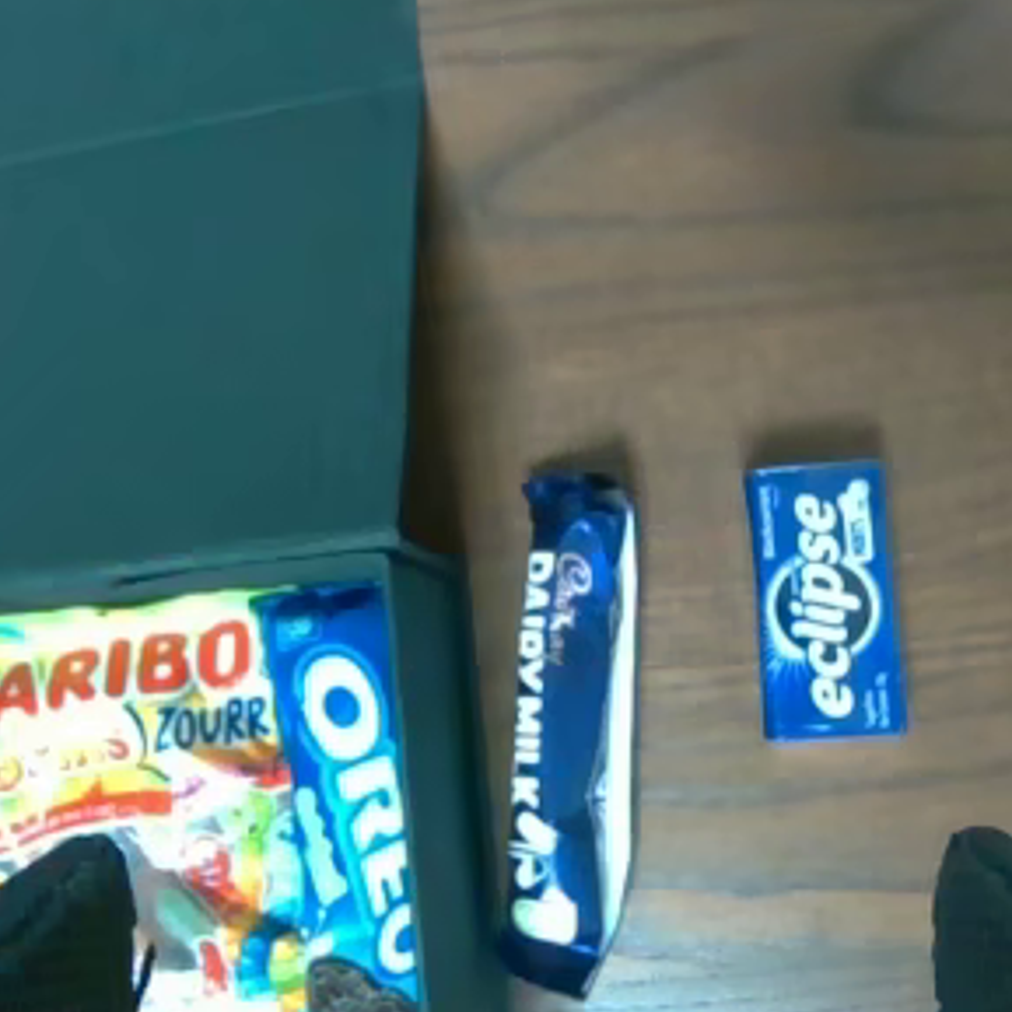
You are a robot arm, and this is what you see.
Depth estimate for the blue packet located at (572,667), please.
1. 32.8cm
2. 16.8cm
1

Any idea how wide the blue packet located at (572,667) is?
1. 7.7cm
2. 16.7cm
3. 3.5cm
3

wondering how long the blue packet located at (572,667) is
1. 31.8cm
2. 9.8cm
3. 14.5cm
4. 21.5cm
3

